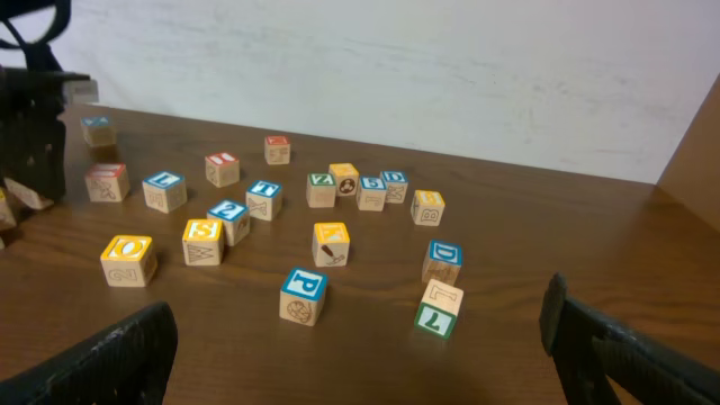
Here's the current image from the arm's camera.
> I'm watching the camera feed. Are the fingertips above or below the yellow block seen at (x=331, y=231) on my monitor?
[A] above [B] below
B
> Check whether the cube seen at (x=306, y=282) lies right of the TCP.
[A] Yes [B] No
B
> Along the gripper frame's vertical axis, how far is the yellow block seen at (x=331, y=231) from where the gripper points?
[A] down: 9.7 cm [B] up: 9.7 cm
A
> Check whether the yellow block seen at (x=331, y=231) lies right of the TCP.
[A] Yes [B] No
B
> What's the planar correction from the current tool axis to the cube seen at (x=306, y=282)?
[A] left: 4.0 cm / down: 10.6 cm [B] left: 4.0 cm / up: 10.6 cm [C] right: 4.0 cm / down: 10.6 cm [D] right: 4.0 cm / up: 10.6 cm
A
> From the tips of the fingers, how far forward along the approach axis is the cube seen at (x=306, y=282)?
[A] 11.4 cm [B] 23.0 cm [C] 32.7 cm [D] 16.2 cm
D
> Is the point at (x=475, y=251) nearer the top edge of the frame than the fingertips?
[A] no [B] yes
B
